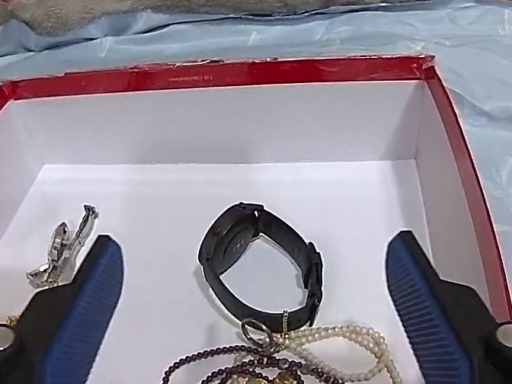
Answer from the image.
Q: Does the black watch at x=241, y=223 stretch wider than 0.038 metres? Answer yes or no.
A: Yes
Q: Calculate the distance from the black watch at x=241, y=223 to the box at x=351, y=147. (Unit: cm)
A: 11.3
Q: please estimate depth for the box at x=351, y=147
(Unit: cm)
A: 34.1
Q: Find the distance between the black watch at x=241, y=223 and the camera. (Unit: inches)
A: 10.6
